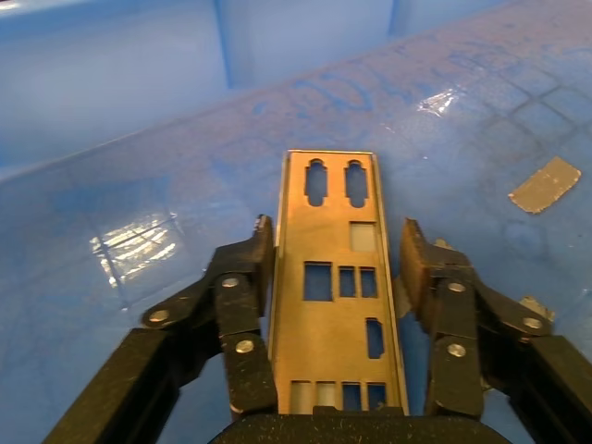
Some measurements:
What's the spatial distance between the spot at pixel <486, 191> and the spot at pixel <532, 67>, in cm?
14
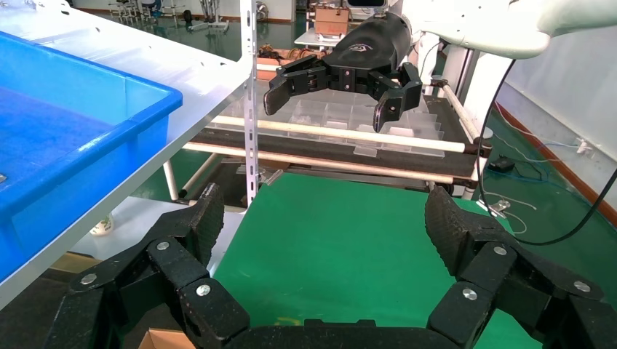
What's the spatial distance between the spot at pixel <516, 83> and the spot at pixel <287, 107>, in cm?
280
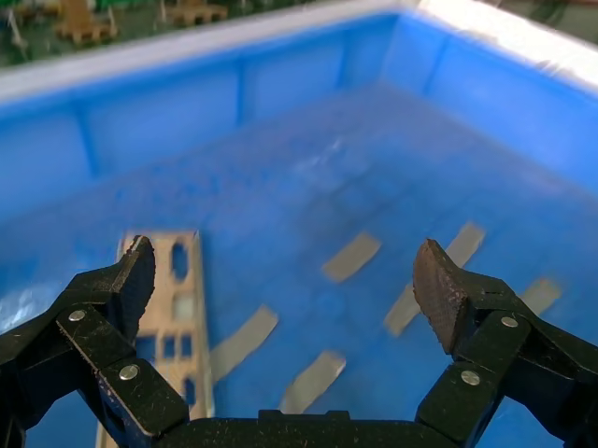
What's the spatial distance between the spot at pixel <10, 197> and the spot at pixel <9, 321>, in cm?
9
